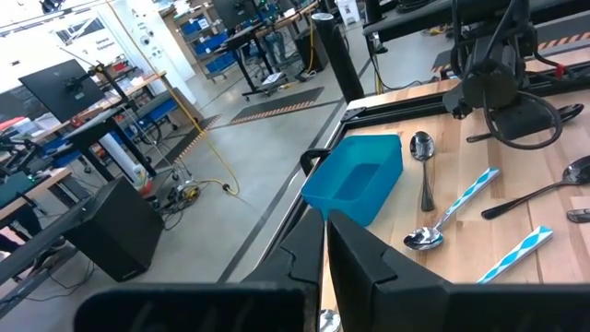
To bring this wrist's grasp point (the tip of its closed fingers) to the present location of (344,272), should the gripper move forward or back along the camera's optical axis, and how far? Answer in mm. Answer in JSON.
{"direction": "back", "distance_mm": 29}

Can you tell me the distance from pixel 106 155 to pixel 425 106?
3.794 metres

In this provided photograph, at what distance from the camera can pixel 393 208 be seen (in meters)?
0.499

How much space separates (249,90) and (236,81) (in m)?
0.952

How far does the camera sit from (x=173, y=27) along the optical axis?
5.609 metres

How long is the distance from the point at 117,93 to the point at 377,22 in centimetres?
307.6

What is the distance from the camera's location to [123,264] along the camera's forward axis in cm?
214.2

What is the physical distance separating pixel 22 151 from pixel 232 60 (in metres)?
4.351

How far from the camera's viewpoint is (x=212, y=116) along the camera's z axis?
4.915 meters

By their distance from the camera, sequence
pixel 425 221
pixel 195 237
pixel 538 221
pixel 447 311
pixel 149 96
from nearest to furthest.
pixel 447 311
pixel 538 221
pixel 425 221
pixel 195 237
pixel 149 96

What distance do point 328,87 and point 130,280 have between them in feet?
9.617

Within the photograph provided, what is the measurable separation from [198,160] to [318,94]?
1674 mm

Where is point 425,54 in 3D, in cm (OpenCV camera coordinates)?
(139.5, -124.3, 324.0)

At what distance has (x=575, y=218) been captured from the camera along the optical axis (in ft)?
1.171

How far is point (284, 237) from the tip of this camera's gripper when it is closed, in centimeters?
44.8

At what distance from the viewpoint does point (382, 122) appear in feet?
2.415

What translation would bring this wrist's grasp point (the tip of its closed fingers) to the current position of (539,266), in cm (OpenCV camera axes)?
(26.3, 9.1, 22.3)

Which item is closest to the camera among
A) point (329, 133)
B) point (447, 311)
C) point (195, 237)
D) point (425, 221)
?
point (447, 311)

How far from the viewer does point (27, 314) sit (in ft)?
7.726

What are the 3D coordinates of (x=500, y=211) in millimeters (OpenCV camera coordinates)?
(278, 59, 406)

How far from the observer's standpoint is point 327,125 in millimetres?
2891

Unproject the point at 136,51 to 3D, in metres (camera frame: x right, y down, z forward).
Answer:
(-2.731, -1.998, 5.032)

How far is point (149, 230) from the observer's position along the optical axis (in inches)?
96.24

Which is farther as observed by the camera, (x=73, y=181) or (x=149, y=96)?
(x=149, y=96)

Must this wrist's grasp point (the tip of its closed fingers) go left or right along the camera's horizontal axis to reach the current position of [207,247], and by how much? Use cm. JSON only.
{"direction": "left", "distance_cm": 65.3}

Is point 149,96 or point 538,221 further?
point 149,96

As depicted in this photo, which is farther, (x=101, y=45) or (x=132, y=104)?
(x=101, y=45)
